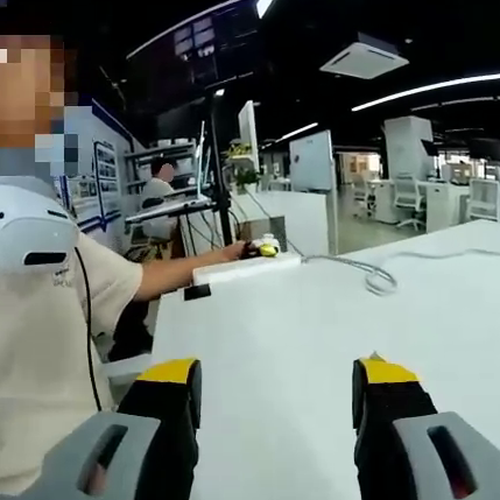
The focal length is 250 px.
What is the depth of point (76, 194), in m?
1.921
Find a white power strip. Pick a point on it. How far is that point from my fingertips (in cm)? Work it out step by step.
Where the fingertips would meet: at (297, 351), depth ~ 12.8 cm
White power strip: at (239, 269), depth ~ 49.0 cm
Ahead = object depth - fingertip depth = 49.0 - 12.8 = 36.2 cm
Right of the fingertips ~ -8.7 cm
Down from the fingertips ~ -1.9 cm
Straight-line distance = sqrt(ahead**2 + right**2 + down**2) = sqrt(36.2**2 + (-8.7)**2 + (-1.9)**2) = 37.3 cm
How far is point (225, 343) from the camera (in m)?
0.279
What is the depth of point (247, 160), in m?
3.119
